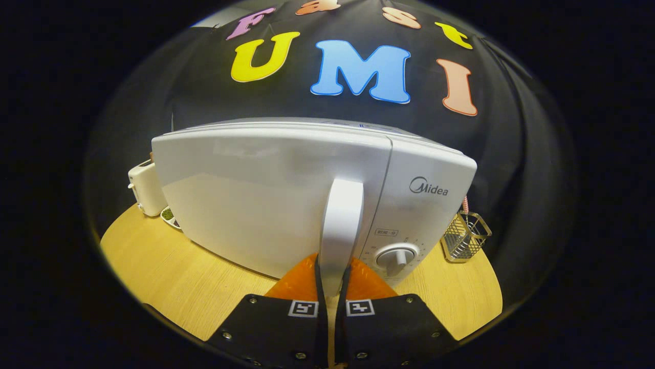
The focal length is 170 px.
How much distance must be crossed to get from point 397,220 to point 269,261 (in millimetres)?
155

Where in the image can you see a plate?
(170, 215)

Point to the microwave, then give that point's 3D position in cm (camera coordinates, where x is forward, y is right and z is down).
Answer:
[287, 200], at (12.2, -3.3, 0.8)

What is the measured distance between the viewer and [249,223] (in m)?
0.146

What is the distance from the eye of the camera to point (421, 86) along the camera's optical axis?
1.316 feet

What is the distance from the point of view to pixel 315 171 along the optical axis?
107 mm

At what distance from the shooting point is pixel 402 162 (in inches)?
3.77

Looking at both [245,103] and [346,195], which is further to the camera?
[245,103]

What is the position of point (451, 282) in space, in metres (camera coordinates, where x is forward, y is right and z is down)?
(0.219, 0.237, 0.207)

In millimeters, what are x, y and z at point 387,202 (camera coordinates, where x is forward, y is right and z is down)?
(111, 38, 9)

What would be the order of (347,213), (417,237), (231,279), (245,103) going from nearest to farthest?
(347,213)
(417,237)
(231,279)
(245,103)

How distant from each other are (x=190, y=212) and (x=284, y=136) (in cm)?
19.5

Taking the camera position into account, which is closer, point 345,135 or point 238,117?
point 345,135

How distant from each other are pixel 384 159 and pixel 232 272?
287 millimetres

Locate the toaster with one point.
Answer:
(144, 188)

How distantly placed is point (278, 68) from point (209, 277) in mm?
738

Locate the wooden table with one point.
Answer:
(169, 272)

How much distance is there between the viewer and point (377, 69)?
0.404 m

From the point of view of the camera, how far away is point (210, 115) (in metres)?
0.534

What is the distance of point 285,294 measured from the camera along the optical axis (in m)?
0.078

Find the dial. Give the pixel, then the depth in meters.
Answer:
(395, 256), 0.130 meters

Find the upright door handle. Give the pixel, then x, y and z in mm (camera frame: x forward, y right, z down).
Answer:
[342,225], at (92, 6, 22)

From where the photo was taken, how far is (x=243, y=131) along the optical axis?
102 millimetres
